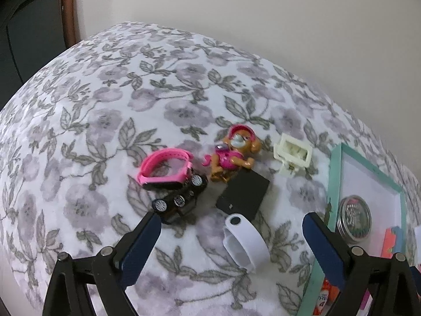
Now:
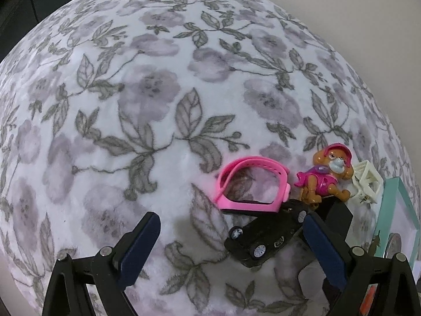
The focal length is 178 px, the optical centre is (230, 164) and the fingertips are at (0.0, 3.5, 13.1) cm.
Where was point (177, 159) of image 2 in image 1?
[119, 162]
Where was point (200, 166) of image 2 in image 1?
[133, 164]
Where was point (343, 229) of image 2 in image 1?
[258, 193]
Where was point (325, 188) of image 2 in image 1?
[228, 161]
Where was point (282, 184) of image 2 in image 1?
[185, 163]
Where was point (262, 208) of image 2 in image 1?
[167, 179]
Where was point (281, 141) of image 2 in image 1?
[193, 138]
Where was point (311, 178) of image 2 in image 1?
[213, 156]
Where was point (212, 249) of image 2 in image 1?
[141, 217]
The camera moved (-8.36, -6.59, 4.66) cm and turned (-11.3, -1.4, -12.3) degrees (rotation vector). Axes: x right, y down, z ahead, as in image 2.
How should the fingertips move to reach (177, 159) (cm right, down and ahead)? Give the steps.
Match in image 1: (119, 162)
Lens distortion: too large to triangulate
Depth by eye: about 14.3 cm
Right of the camera = (x - centre x) * depth / focal length = (177 - 230) * 14.3 / 178 = -4.3 cm
Down from the camera = (y - centre y) * depth / focal length = (159 - 164) * 14.3 / 178 = -0.4 cm
Offset = (right, down, depth) - fingertips = (-4.3, -0.4, 14.3) - (0.0, 3.5, 13.1) = (-4.3, -3.9, 1.2) cm
Between the fingers? no
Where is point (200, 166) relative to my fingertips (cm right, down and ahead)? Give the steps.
Match in image 1: (133, 164)
Lens distortion: too large to triangulate
Depth by eye: about 14.7 cm
Right of the camera = (x - centre x) * depth / focal length = (200 - 230) * 14.7 / 178 = -2.5 cm
Down from the camera = (y - centre y) * depth / focal length = (166 - 164) * 14.7 / 178 = 0.2 cm
Offset = (right, down, depth) - fingertips = (-2.5, 0.2, 14.7) - (0.0, 3.5, 13.1) = (-2.5, -3.3, 1.6) cm
Between the fingers? no
